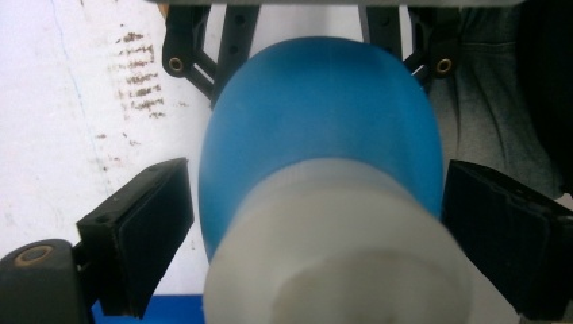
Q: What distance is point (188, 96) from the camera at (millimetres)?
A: around 256mm
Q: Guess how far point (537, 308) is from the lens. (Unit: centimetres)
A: around 7.5cm
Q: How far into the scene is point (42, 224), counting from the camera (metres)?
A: around 0.302m
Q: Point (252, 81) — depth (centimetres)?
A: around 9.1cm
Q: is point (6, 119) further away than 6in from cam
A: yes
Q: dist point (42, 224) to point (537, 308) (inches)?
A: around 15.4in
